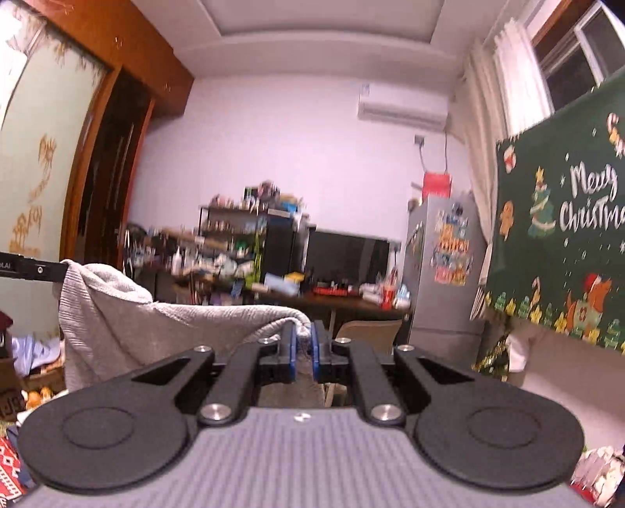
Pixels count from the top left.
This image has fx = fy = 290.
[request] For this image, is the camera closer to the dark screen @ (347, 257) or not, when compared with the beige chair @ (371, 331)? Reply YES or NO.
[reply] NO.
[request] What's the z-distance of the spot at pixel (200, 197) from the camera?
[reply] Roughly 243.2cm.
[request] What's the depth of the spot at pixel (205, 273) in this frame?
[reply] Roughly 200.2cm.
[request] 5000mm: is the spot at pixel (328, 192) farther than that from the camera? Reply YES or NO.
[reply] NO.
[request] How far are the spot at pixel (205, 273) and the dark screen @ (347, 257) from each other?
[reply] Roughly 106.7cm.
